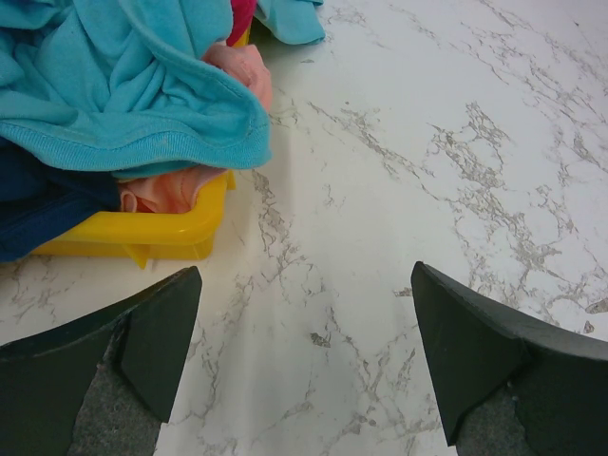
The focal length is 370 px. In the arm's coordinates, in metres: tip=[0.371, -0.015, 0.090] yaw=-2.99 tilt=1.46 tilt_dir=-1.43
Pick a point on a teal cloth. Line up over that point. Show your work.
Teal cloth: pixel (108, 89)
Going straight down, the gripper lands at: (301, 335)
Offset right in the image ~ -0.095 m
Offset up in the image ~ 0.087 m
Image right, in the arm's axes = (cos(yaw), sin(yaw)) = (cos(-2.99), sin(-2.99)) = (-0.989, -0.151)
Image up, in the arm's axes = (-sin(yaw), cos(yaw)) = (0.151, -0.989)
Move = offset right * image right + offset up * image up = -0.095 * (-0.989, -0.151) + 0.087 * (0.151, -0.989) = (0.107, -0.072) m
New position = tip + move = (0.371, -0.015) + (0.107, -0.072) = (0.478, -0.087) m
Distance to move = sqrt(0.107**2 + (-0.072)**2) = 0.129 m
Lined up already (within 0.02 m)? 0.129 >= 0.02, so no
